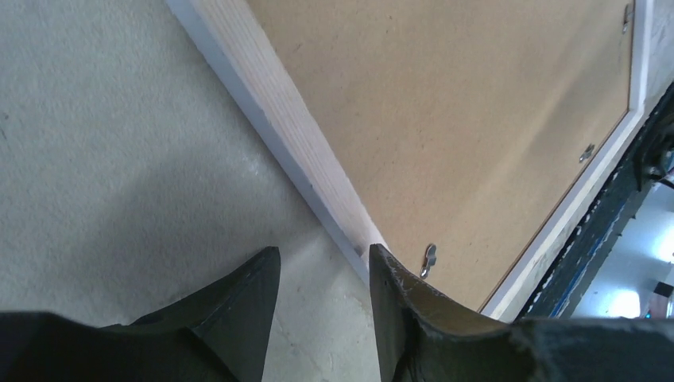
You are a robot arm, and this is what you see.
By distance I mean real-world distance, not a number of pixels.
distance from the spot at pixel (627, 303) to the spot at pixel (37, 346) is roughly 80.5 cm
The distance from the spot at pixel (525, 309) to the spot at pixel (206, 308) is 36.0 cm.
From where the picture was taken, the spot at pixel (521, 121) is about 22.6 cm away.
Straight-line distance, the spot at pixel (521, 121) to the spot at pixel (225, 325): 22.4 cm.
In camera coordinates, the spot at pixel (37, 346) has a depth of 3.2 cm.
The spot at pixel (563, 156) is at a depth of 28.1 cm.
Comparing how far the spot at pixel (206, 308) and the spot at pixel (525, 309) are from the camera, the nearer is the spot at pixel (206, 308).
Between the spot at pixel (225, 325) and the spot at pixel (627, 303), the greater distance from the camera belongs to the spot at pixel (627, 303).
